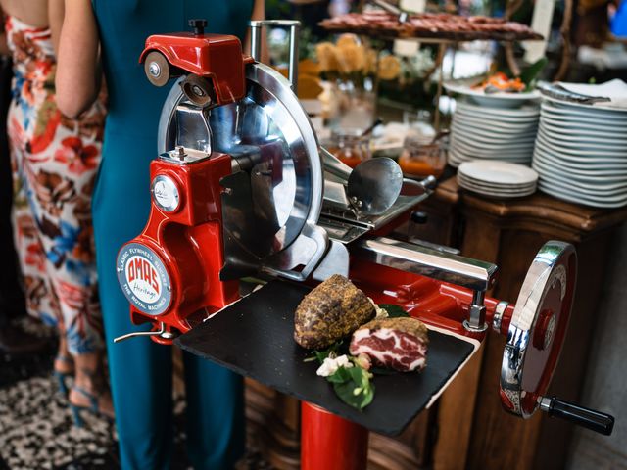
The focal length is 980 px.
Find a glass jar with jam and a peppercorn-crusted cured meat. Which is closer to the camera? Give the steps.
Glass jar with jam: pixel (422, 159), depth ≈ 223.5 cm
Peppercorn-crusted cured meat: pixel (330, 312), depth ≈ 148.1 cm
Depths: 148.1 < 223.5
Answer: peppercorn-crusted cured meat
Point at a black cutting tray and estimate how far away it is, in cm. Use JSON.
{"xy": [286, 369], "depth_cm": 145.4}
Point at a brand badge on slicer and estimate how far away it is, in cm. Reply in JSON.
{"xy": [144, 279], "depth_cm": 165.1}
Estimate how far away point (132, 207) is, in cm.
205.0
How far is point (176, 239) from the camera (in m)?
1.634
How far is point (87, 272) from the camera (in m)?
2.681
